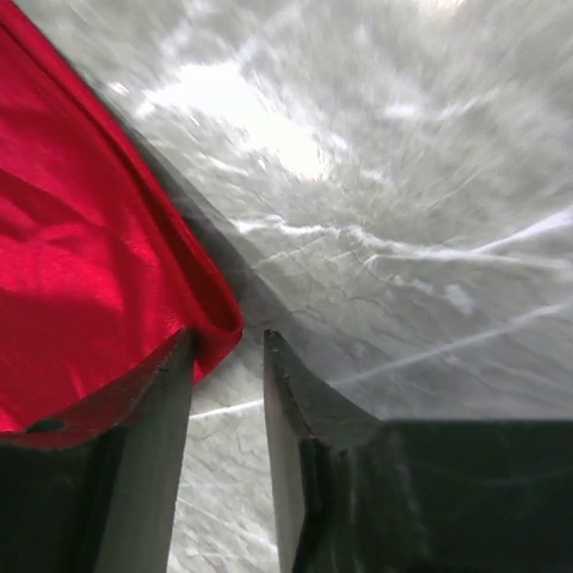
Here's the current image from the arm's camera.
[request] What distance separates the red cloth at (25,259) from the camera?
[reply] 20.6 centimeters
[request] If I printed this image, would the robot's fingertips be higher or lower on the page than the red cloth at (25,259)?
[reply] lower
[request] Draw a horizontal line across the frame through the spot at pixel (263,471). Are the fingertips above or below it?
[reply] above
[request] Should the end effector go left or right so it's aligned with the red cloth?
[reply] left
